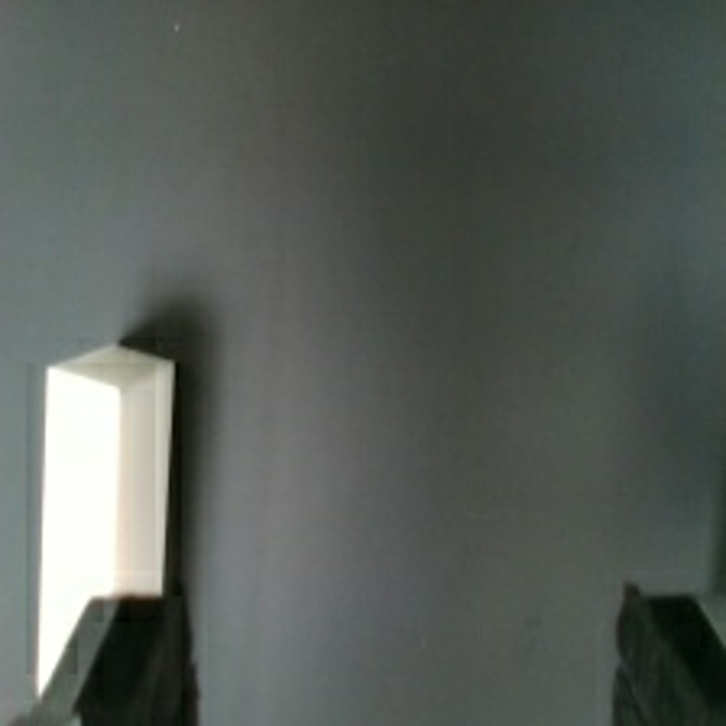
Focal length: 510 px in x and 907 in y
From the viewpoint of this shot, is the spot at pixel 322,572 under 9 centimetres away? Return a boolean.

false

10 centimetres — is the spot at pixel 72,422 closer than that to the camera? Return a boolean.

false

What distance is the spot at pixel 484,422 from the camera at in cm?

15.7 centimetres

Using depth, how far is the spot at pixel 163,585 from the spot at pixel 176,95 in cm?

8.9 centimetres

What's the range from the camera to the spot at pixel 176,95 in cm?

16.0 centimetres

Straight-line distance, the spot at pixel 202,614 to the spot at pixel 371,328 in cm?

7.8 centimetres

